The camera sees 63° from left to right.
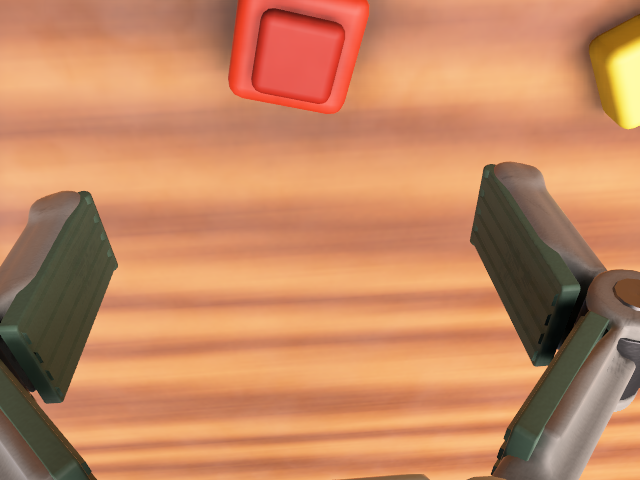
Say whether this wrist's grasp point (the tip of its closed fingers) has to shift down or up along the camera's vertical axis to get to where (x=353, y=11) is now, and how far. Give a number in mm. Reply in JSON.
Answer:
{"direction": "up", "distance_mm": 69}

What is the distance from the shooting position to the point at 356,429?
38.4cm

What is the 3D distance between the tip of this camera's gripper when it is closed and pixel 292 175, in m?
0.11

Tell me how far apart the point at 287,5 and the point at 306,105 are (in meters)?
0.04

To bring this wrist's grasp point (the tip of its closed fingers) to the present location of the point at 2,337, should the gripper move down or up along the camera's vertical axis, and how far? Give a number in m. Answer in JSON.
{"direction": "down", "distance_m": 0.024}

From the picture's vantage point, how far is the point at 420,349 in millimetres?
329

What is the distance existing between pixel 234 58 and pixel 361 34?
1.75 inches

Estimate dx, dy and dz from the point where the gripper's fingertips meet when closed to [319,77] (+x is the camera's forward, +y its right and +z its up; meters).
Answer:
(0.040, 0.007, 0.048)

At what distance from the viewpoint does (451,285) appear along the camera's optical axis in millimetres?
294

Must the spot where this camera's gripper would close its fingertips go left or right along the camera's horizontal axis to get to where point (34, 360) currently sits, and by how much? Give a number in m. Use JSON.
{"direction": "left", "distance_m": 0.047}

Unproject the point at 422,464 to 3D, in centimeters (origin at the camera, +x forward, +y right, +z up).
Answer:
(42.5, 8.3, -18.3)

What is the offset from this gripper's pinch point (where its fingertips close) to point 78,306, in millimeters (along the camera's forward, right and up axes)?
(-20, -46, -21)

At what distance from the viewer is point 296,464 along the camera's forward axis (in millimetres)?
412

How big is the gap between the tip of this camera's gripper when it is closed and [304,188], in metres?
0.11

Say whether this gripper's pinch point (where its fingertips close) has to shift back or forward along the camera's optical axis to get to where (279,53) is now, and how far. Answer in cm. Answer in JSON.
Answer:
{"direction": "forward", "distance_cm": 3.4}

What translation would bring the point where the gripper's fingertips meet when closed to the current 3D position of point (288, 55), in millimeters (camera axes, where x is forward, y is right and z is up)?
(34, -3, 54)

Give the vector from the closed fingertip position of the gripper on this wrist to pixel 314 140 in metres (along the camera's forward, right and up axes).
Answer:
(0.094, 0.005, 0.037)

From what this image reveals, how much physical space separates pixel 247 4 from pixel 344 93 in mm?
45

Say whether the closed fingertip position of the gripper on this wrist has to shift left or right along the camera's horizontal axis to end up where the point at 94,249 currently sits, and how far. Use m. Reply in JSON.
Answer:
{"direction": "left", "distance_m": 0.048}

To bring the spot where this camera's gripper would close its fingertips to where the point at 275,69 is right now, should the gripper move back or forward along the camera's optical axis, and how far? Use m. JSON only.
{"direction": "forward", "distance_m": 0.037}
